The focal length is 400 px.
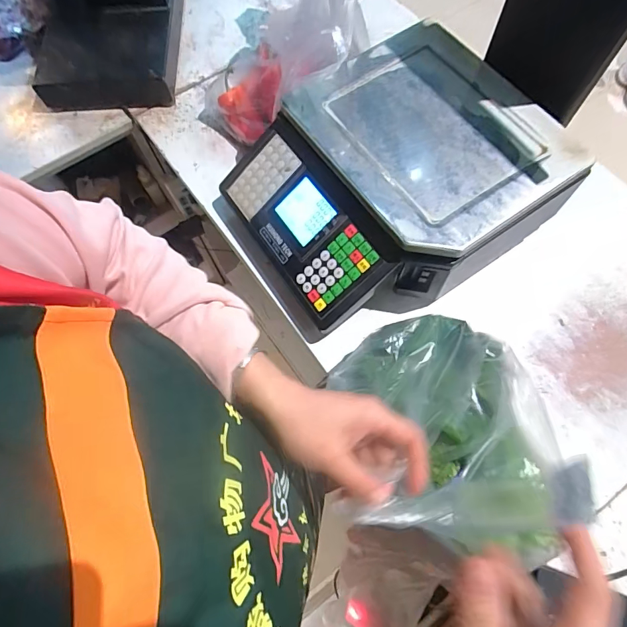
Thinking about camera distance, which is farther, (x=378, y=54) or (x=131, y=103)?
(x=131, y=103)

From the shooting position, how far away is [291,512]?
32.4 cm

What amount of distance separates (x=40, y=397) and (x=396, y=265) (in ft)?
1.43

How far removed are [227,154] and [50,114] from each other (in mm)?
387

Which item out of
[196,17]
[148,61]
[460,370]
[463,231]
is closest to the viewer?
[460,370]

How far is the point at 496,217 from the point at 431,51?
27.8 cm

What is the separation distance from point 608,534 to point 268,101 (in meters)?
0.80

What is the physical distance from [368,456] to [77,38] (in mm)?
933

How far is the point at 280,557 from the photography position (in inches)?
11.25

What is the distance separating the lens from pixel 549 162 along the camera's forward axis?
51.1cm

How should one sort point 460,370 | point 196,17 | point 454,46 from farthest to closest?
point 196,17 > point 454,46 > point 460,370

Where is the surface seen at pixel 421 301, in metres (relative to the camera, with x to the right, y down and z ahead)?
(0.164, -0.018, 0.605)

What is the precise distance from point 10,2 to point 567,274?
118.1 cm

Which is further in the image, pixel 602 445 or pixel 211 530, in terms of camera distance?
pixel 602 445

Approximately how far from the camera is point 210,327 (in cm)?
32.8

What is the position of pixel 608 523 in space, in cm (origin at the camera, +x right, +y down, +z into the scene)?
(38.1, 27.1, 51.4)

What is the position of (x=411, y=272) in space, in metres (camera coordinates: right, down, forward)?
(0.143, -0.060, 0.583)

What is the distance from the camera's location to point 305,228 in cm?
59.3

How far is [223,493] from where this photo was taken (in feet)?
0.80

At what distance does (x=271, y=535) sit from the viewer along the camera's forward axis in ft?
0.92

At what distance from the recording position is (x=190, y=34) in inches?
33.85

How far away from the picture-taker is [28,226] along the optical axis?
24.6 cm

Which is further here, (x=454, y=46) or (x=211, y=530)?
(x=454, y=46)
